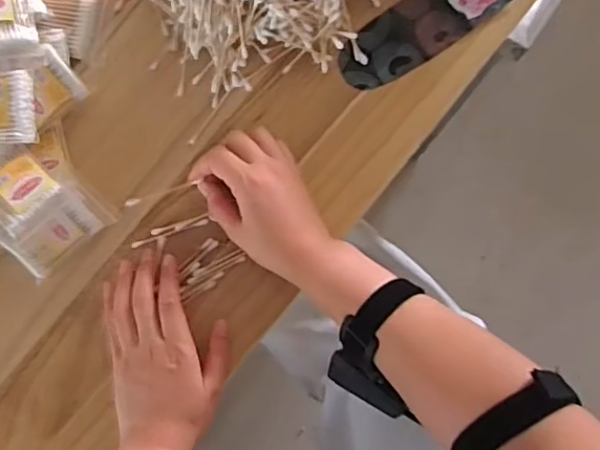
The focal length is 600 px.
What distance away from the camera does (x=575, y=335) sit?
1007 mm

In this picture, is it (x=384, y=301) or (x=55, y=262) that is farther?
(x=55, y=262)

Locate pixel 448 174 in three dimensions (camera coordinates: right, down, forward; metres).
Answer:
(0.244, -0.080, 1.032)

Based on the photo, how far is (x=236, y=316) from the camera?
510 mm

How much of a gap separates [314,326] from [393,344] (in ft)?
0.61

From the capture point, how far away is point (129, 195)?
1.748 feet

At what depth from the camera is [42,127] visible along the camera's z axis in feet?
1.66

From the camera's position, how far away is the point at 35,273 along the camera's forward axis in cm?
50.7

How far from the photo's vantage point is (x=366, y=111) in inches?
21.51

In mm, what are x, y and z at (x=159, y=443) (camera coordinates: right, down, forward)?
(-112, 174, 457)

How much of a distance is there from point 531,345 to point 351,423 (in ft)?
1.90

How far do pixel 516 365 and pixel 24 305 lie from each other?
399 mm

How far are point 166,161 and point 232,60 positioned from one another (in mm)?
106

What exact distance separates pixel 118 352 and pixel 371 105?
30.9 cm

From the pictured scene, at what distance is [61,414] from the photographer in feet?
1.63

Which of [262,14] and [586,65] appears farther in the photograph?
[586,65]

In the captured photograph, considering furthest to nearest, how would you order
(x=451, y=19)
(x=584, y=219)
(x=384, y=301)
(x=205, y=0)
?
(x=584, y=219) → (x=451, y=19) → (x=205, y=0) → (x=384, y=301)

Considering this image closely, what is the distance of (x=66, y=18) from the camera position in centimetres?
53.9

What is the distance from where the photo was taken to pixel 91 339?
1.667 ft

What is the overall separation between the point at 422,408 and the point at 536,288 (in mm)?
703

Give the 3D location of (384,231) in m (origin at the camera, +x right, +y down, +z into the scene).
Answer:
(0.139, 0.015, 1.028)

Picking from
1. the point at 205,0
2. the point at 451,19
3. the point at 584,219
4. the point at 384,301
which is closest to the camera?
the point at 384,301

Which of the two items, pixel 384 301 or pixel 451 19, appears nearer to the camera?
pixel 384 301
